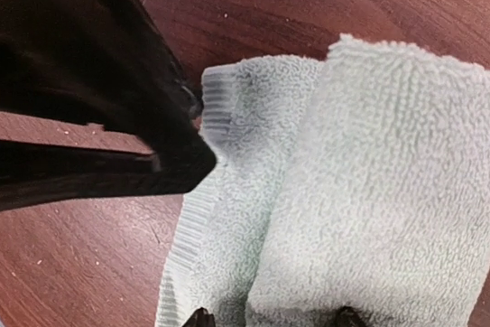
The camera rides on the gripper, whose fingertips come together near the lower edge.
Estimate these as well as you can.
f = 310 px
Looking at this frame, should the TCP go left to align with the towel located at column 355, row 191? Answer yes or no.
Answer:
No.
